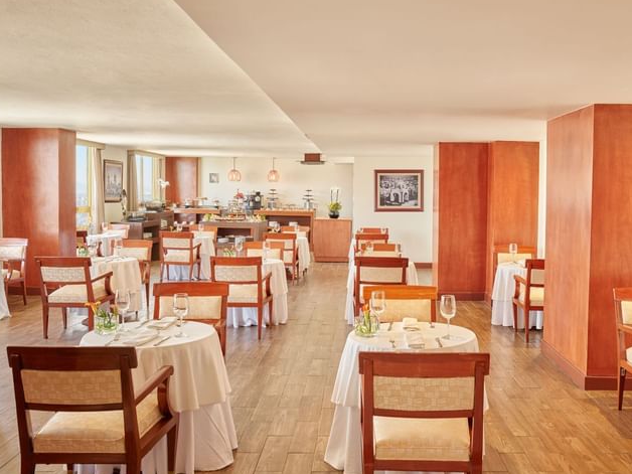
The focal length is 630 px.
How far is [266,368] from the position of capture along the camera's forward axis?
6.03 meters

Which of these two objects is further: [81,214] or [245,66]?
[81,214]

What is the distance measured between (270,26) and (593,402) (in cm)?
400

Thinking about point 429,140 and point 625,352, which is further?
point 429,140

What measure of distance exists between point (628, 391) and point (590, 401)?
0.50 metres

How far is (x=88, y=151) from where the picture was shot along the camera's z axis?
1353 cm

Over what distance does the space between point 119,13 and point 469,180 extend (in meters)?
7.36

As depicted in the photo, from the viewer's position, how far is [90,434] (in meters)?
2.94

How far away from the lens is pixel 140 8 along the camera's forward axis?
11.6 ft

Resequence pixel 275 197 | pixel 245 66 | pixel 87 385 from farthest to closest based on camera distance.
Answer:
1. pixel 275 197
2. pixel 245 66
3. pixel 87 385

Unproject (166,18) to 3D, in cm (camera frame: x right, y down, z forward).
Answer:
(-89, -130, 375)

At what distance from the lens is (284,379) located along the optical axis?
5659 mm

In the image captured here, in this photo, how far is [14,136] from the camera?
10.1m

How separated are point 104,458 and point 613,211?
451cm

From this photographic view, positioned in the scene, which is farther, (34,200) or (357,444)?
(34,200)

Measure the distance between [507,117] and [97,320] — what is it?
463 centimetres

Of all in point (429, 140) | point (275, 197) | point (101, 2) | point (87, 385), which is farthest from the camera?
point (275, 197)

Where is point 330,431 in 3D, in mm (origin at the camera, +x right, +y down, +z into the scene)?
(98, 1292, 4150)

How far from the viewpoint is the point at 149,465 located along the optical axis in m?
3.57

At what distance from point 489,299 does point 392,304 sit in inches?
216

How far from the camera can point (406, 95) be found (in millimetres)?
5270

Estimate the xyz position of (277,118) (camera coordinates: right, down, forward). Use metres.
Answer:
(-0.52, -1.61, 8.49)

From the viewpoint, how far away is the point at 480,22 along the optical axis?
9.84 feet
